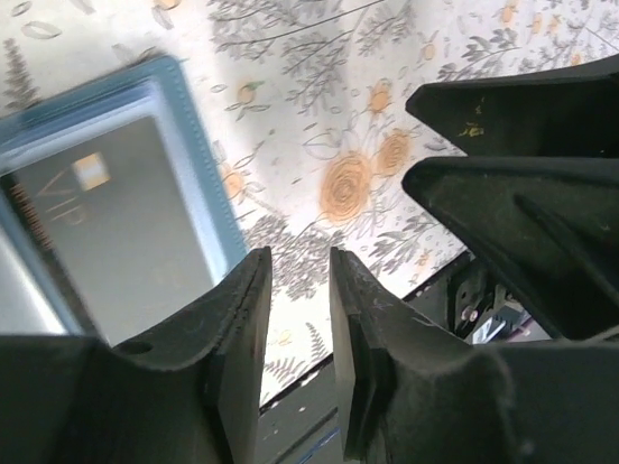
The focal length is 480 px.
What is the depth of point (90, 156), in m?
0.16
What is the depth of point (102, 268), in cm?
17.8
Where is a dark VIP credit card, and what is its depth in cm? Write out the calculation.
Pixel: (98, 203)
Edge pixels: (47, 264), (185, 206)
Apparent size = sqrt((185 - 47)^2 + (264 - 206)^2) = 150 px
Actual size: about 5.3 cm
Depth = focal length * actual size / apparent size = 480 * 5.3 / 150 = 17.0 cm
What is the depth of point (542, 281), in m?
0.16
